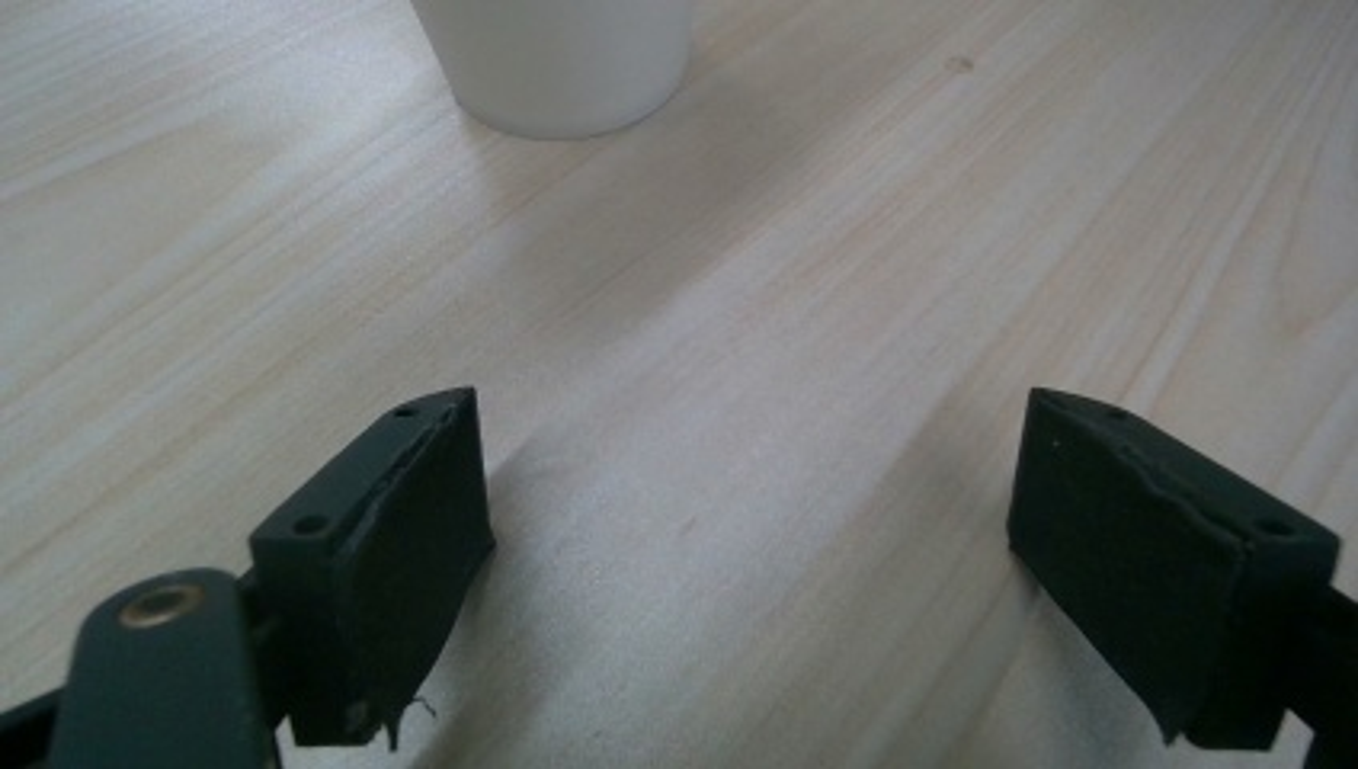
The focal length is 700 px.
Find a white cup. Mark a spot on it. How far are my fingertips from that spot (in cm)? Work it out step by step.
Where the fingertips would meet: pixel (738, 431), depth ~ 11.4 cm
White cup: pixel (562, 68), depth ~ 12.9 cm
Ahead = object depth - fingertip depth = 12.9 - 11.4 = 1.5 cm
Right of the fingertips ~ -3.1 cm
Down from the fingertips ~ -6.6 cm
Straight-line distance = sqrt(ahead**2 + right**2 + down**2) = sqrt(1.5**2 + (-3.1)**2 + (-6.6)**2) = 7.4 cm
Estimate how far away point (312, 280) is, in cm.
12.7
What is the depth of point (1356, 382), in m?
0.114
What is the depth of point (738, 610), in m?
0.098
